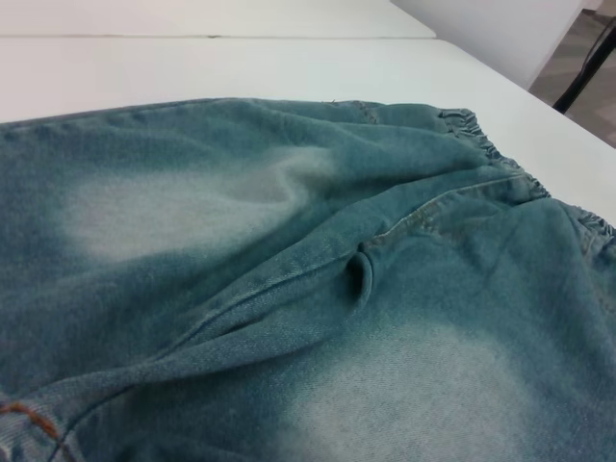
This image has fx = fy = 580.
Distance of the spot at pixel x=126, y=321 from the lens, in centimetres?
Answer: 25.1 centimeters
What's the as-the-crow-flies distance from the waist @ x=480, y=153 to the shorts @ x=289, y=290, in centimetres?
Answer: 27.9 centimeters
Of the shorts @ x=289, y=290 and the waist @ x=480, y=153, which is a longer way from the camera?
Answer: The waist
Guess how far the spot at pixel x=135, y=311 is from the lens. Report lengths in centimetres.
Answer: 25.6 centimeters
